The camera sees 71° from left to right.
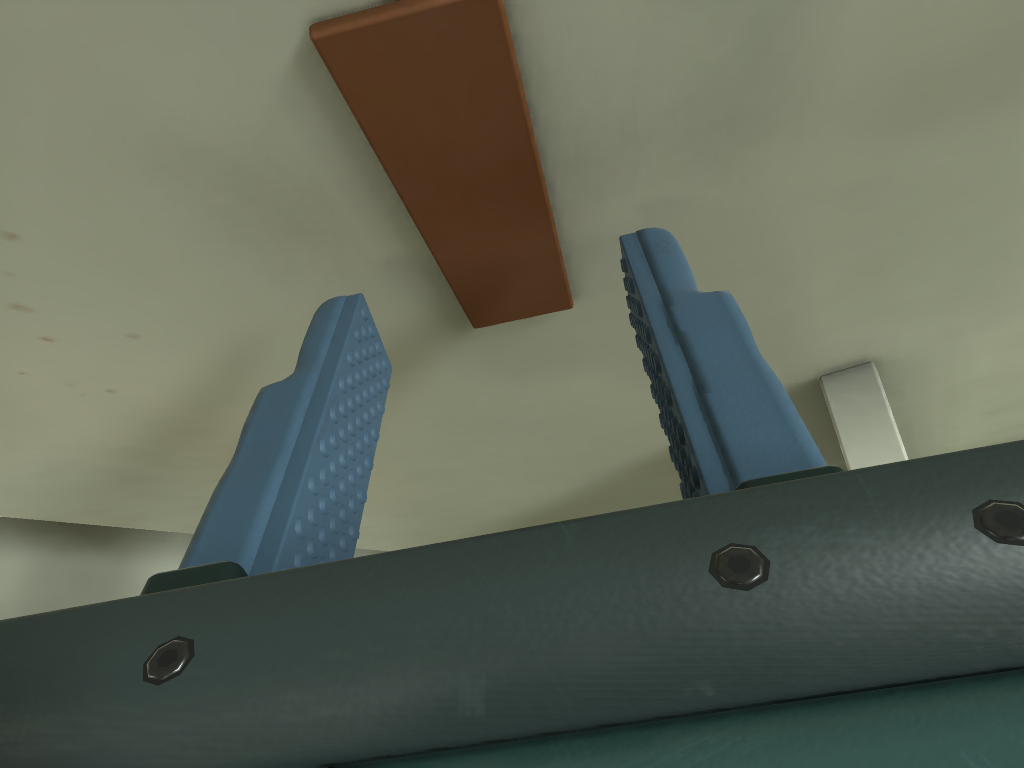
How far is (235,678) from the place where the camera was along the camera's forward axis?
6.1 cm

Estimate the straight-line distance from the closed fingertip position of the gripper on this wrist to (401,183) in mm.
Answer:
31

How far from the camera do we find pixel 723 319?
0.360ft

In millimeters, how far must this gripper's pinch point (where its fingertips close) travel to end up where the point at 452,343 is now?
74

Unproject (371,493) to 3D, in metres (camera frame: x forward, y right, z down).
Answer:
(0.382, -0.074, 0.058)

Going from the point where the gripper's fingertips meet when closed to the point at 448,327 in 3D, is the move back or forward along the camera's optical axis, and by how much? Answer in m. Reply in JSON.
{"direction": "forward", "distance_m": 0.062}

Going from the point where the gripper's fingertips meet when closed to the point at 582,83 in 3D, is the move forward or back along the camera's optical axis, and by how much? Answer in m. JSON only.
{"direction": "back", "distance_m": 0.021}

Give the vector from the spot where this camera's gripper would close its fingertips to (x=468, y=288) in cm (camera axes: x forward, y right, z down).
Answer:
(3.6, -0.9, -0.8)

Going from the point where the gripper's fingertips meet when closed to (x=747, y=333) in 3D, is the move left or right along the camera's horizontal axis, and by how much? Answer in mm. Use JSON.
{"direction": "right", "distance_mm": 37}

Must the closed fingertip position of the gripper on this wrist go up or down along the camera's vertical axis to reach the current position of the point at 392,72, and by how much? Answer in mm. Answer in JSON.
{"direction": "up", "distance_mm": 34}

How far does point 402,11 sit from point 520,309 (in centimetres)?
10.3

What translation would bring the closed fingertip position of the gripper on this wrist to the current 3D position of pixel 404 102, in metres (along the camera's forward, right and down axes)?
(-0.027, -0.016, -0.032)

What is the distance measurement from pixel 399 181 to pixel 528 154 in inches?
1.03

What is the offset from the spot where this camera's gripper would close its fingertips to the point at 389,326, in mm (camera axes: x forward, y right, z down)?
(56, -33, 0)

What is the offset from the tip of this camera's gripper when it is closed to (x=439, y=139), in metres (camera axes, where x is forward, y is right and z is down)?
(-0.018, -0.011, -0.029)

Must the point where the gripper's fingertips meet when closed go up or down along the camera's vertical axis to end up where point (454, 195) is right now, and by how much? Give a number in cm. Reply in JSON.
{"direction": "up", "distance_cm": 2.3}

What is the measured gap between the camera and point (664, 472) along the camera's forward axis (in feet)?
1.425

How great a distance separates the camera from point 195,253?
16.2cm

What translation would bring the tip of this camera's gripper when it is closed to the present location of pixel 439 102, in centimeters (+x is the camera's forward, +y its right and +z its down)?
(-2.6, -1.0, -3.2)

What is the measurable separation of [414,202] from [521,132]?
0.028 meters
